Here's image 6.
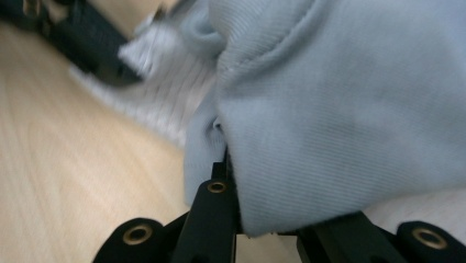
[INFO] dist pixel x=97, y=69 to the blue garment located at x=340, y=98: 4.1 inches
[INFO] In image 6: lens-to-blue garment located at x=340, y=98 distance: 2.9 inches
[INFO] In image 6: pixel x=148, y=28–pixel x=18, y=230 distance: 4.6 inches
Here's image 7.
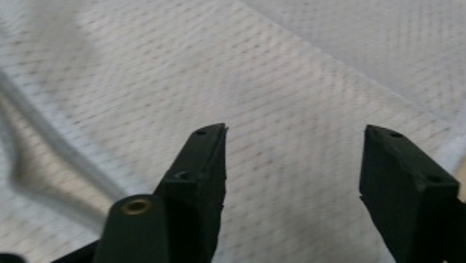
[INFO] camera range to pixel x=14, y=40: 6.9 inches
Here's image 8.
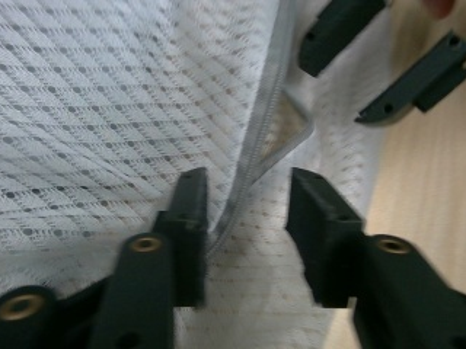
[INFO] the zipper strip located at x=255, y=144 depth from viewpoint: 5.7 inches
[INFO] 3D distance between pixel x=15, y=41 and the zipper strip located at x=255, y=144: 5.2 inches
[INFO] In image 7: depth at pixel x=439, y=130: 6.1 inches
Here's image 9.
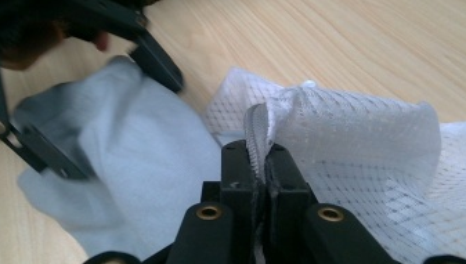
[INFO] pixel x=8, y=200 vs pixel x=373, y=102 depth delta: 2.6 inches
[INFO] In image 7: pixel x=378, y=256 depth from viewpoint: 5.1 inches
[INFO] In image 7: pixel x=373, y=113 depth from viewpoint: 6.3 inches
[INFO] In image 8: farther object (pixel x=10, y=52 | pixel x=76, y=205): pixel x=10, y=52
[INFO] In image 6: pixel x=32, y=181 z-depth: 4.9 inches
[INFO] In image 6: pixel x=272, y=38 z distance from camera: 3.0 inches
